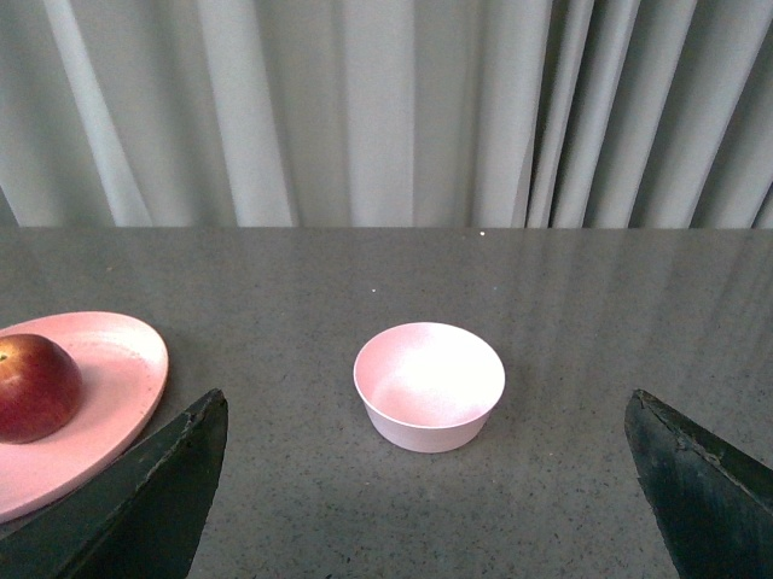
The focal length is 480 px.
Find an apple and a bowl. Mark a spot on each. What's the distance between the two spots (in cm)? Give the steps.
Apple: pixel (41, 382), depth ~ 36.0 cm
Bowl: pixel (428, 376), depth ~ 44.1 cm
Offset across the image ~ 29.8 cm
Depth offset = 44.1 - 36.0 = 8.1 cm
Distance = sqrt(offset across the image**2 + depth offset**2) = sqrt(29.8**2 + 8.1**2) = 30.9 cm
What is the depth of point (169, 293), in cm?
56.4
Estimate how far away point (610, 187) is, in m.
0.671
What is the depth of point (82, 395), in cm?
41.6
